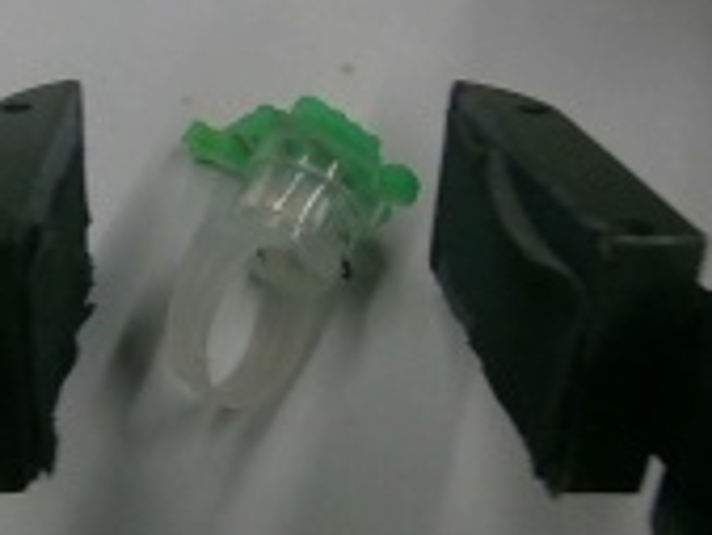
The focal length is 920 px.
dist the point at (440, 347) to the point at (385, 128) (centimetres) ... 3.1
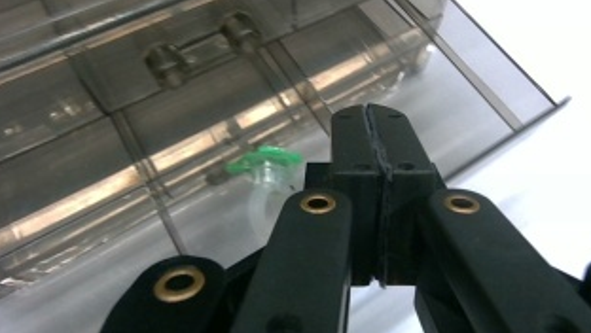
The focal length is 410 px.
dist the point at (307, 273) to the point at (447, 150) (centimetres) ... 16.9
